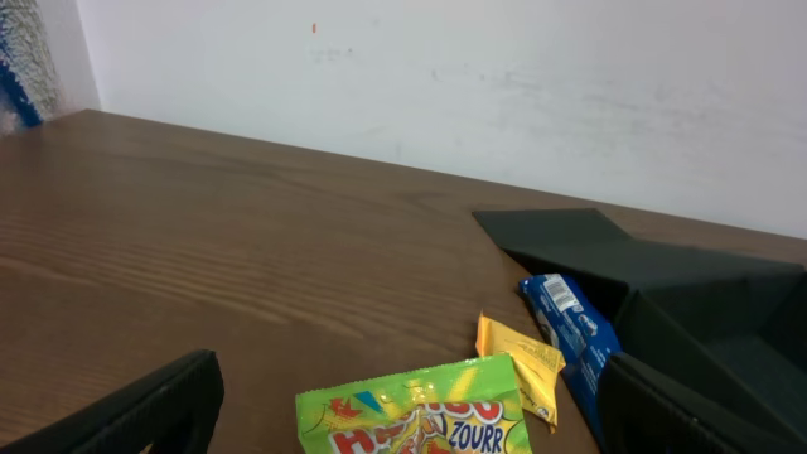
The left/right gap between the gripper fingers and the yellow cracker packet @ [539, 363] measures 9.2 cm to the right.
Counting only the direction the gripper points, the yellow cracker packet @ [539, 363] is ahead of the jaw tips by 14.1 cm.
I need to move sideways to line up with the blue packet @ [578, 332], and the move is 12.9 cm to the right.
